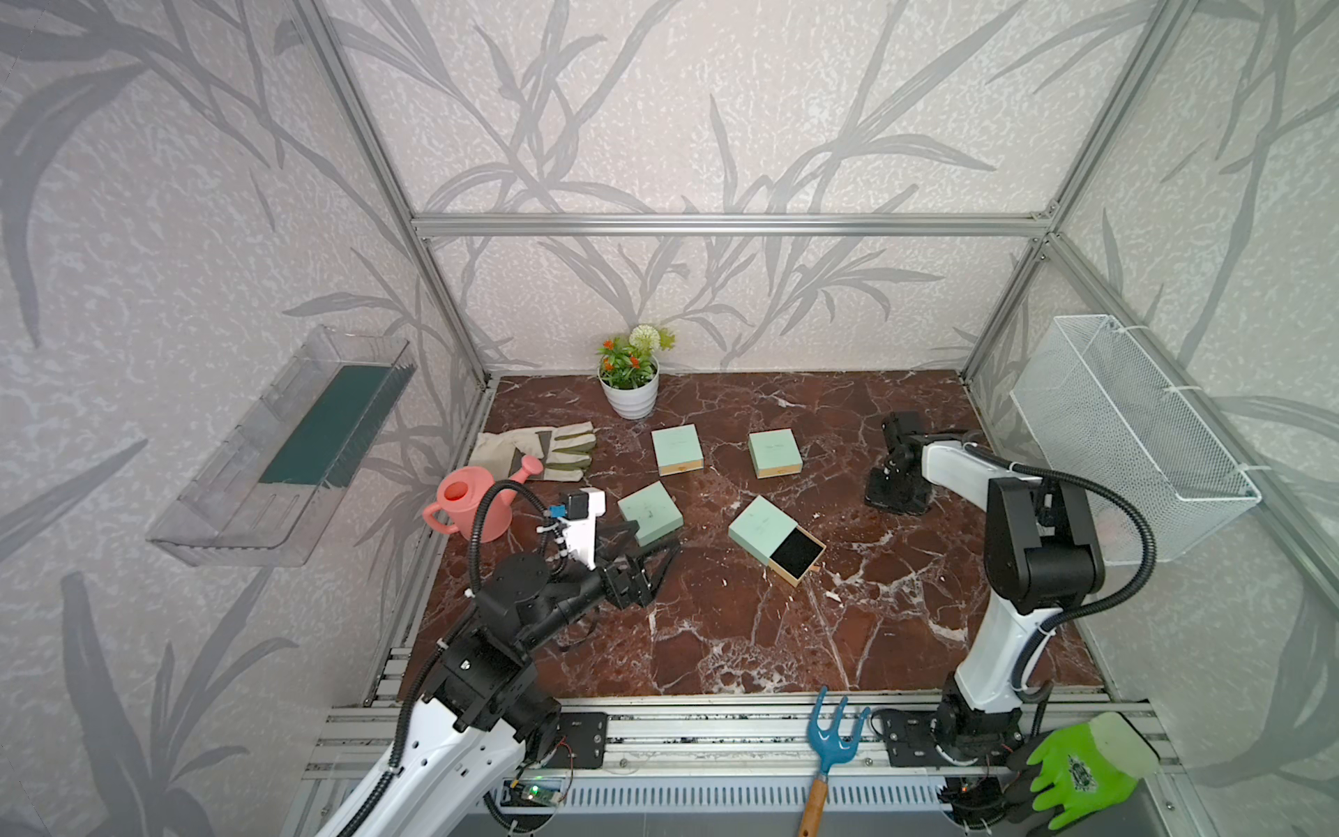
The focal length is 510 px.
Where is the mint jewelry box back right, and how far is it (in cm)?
(775, 453), 105.5 cm
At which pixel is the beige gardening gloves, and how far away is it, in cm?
(564, 451), 107.9 cm
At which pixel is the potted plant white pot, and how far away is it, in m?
(639, 402), 1.095 m
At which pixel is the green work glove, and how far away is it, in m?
(1089, 767), 0.715 m
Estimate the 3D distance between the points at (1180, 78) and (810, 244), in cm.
56.5
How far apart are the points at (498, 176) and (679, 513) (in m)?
0.688
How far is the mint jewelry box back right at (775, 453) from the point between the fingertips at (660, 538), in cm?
43.4
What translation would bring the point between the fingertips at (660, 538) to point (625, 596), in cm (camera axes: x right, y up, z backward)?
-3.5, -4.9, 8.2
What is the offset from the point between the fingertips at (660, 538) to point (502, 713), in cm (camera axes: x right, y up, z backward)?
-14.9, -14.3, 15.6
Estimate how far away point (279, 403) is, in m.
0.688
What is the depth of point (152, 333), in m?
0.530
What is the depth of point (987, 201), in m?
0.951
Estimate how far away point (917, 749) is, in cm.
74.0
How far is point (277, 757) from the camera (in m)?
0.685
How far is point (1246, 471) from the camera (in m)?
0.612
